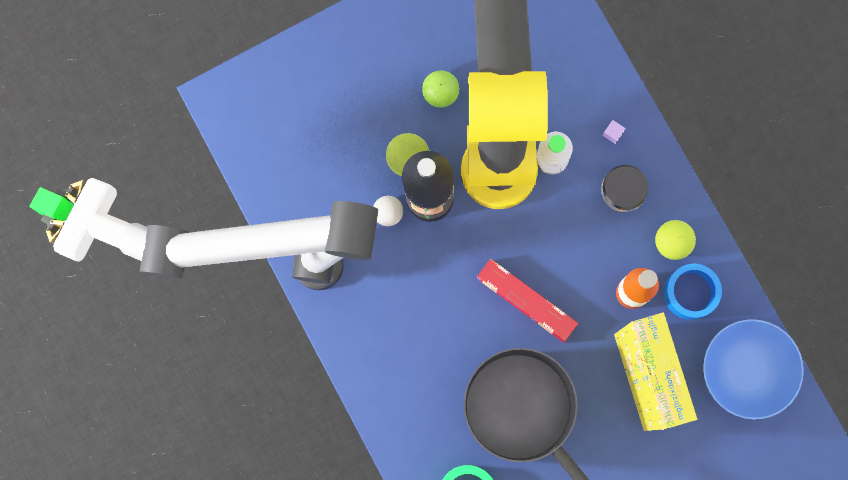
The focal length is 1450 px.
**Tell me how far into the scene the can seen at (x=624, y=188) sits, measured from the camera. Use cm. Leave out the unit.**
268

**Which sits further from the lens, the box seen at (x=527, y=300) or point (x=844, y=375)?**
point (x=844, y=375)

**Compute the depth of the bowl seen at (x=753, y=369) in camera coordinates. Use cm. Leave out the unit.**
266

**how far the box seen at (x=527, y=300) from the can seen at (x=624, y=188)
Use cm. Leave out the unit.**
28

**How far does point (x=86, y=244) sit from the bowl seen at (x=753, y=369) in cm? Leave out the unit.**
121

